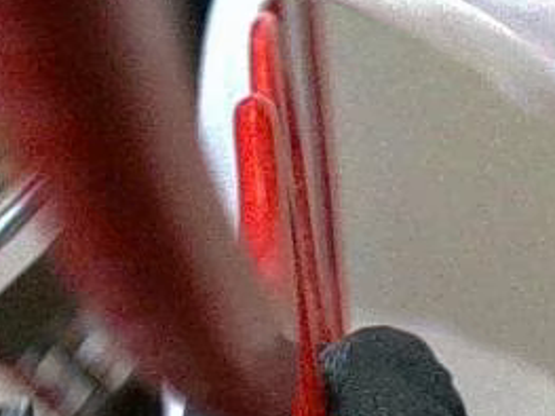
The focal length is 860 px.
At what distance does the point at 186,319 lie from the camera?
3.40 inches

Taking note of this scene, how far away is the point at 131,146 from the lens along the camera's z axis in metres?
0.081

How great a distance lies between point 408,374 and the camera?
0.269 ft

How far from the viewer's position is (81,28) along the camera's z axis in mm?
73

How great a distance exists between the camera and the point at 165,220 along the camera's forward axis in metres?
0.086

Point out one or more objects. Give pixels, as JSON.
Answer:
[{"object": "red hanger", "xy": [292, 222]}]

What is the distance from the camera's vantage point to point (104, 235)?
83 millimetres
